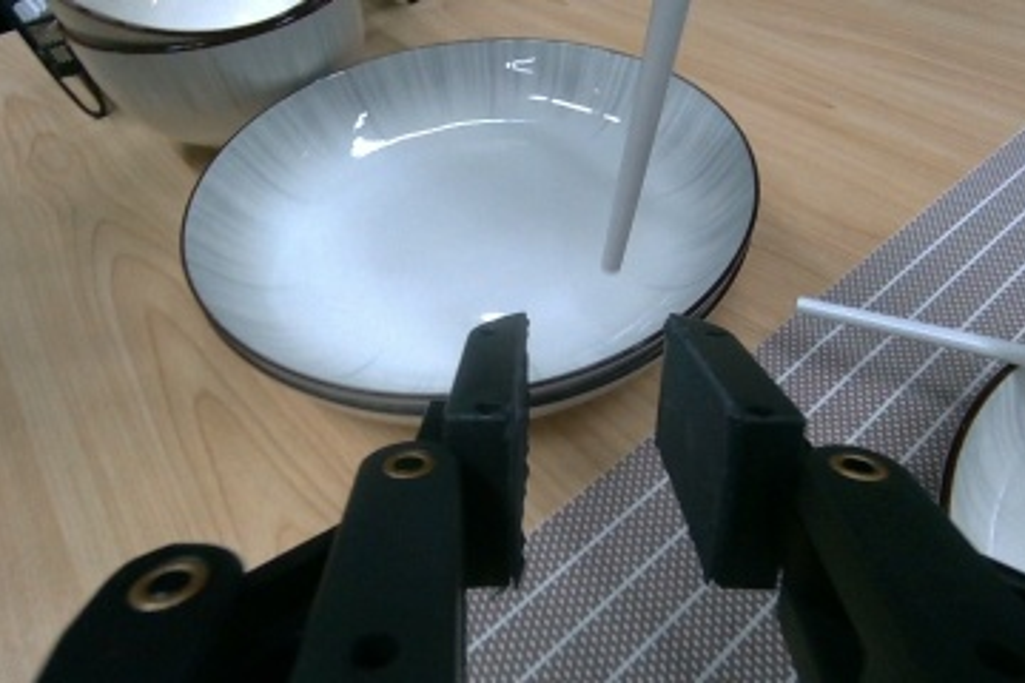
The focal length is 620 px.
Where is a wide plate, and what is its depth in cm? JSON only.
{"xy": [402, 243], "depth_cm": 22.1}
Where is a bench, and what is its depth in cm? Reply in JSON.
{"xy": [61, 354], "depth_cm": 20.9}
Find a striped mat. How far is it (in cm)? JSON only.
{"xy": [926, 286], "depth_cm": 20.6}
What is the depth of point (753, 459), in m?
0.071
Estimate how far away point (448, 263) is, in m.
0.215
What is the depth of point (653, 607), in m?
0.145
